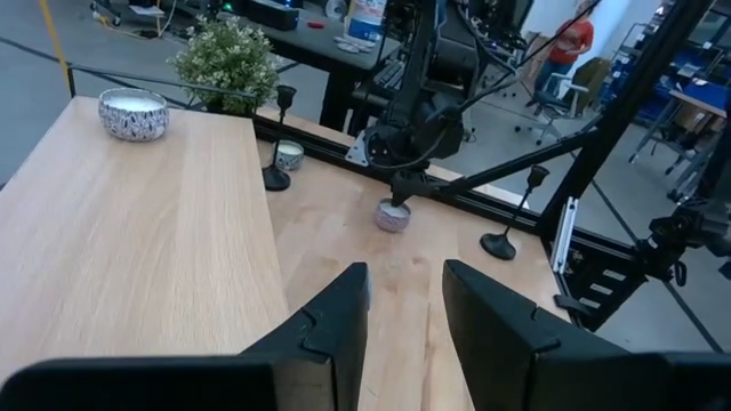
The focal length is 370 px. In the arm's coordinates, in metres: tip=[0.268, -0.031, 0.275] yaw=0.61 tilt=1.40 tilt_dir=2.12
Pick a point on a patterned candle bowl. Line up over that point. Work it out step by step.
Patterned candle bowl: at (133, 109)
Going straight down, the gripper lands: below the picture
Gap right in the picture ≈ -0.222 m
Gap up in the picture ≈ 0.275 m
Picture right, in the arm's axes = (cos(yaw), sin(yaw)) = (cos(0.61), sin(0.61)) = (0.820, 0.573)
Picture up, in the arm's axes = (-sin(yaw), cos(yaw)) = (-0.573, 0.820)
Move = gap right × picture right + gap up × picture up = -0.222 × (0.820, 0.573) + 0.275 × (-0.573, 0.820) = (-0.340, 0.098) m
Goal = tip + move = (0.268, -0.031) + (-0.340, 0.098) = (-0.072, 0.067) m
Length of the move = √((-0.340)² + 0.098²) = 0.354 m
Lined up before moving (within 0.02 m)? 0.354 ≥ 0.02, so no
